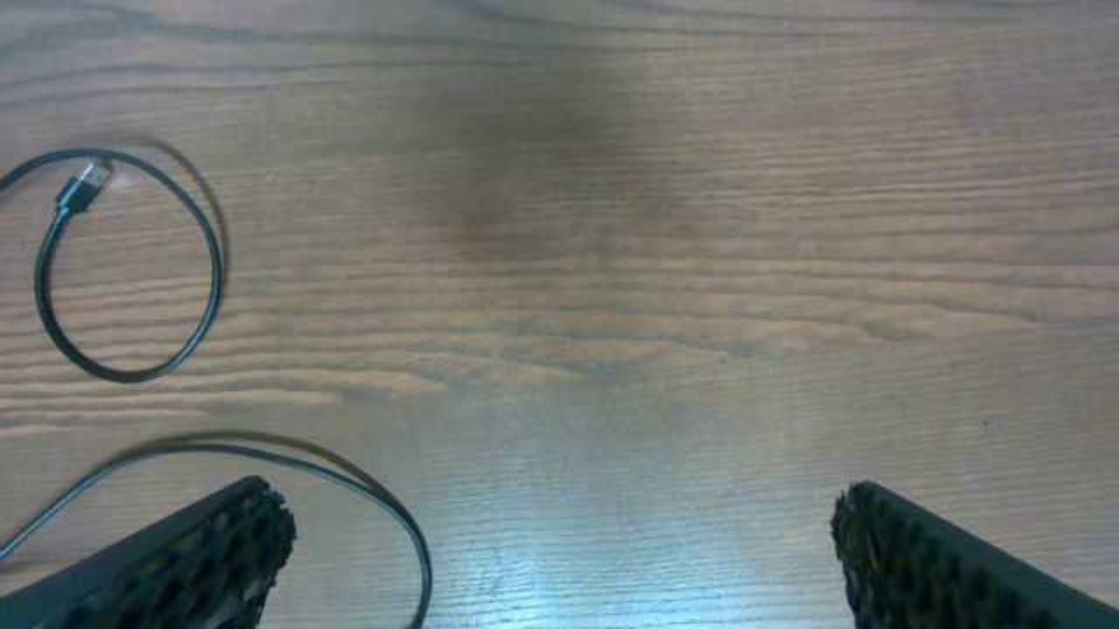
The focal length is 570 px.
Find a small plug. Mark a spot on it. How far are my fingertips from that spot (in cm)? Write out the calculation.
Where the fingertips would meet: pixel (558, 515), depth ≈ 9.5 cm
Small plug: pixel (83, 186), depth ≈ 32.3 cm
Ahead = object depth - fingertip depth = 32.3 - 9.5 = 22.8 cm
Right of the fingertips ≈ -27.6 cm
Down from the fingertips ≈ -10.7 cm
Distance = √(ahead² + right² + down²) = √(22.8² + (-27.6)² + (-10.7)²) = 37.4 cm
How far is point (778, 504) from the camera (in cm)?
31.3
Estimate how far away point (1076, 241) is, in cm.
33.2
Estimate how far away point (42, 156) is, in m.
0.33
